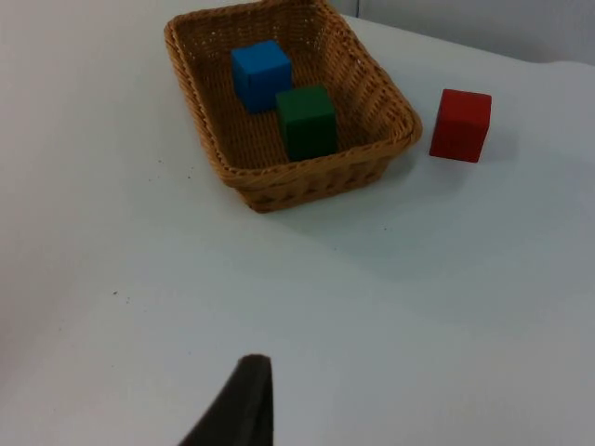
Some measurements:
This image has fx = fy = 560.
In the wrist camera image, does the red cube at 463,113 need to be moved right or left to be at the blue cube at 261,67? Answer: Left.
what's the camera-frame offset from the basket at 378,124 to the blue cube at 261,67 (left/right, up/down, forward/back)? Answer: 4.6 inches left, then 2.4 inches up, then 0.7 inches forward.
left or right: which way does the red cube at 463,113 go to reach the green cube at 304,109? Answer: Left.
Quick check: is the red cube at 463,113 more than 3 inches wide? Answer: No.
